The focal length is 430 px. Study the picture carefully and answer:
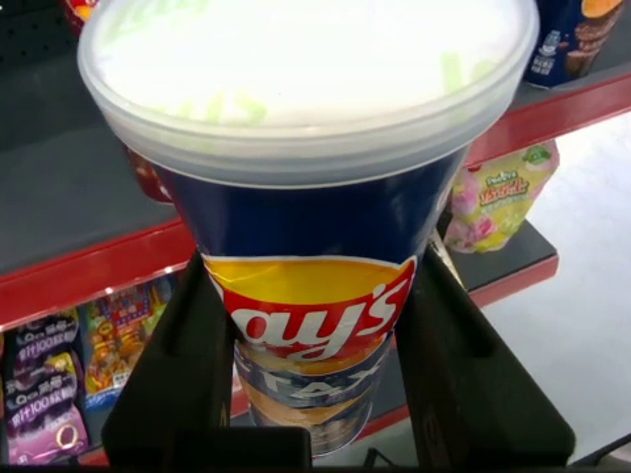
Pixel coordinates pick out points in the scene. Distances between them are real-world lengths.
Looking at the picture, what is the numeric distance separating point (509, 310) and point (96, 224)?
1.320 metres

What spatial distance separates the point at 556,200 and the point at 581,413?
0.778 m

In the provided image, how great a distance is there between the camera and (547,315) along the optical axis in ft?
4.494

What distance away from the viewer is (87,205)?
0.323m

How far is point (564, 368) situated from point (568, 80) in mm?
1122

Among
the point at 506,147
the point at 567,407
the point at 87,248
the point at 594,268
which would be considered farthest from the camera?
the point at 594,268

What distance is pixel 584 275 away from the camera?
147.5cm

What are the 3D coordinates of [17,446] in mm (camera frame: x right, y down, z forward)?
(-435, 306, 574)

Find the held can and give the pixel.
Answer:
(312, 196)

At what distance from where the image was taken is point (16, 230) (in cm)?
30.7

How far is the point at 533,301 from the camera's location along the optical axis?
1.394 meters

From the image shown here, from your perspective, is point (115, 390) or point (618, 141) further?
point (618, 141)

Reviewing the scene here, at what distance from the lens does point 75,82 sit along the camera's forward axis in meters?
0.432

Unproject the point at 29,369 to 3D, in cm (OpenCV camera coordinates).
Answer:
(-46.1, 21.5, 63.8)

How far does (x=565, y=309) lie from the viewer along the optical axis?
4.570ft

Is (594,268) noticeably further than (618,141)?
No

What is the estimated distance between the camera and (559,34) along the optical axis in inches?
14.87

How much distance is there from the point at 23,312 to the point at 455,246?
2.301ft
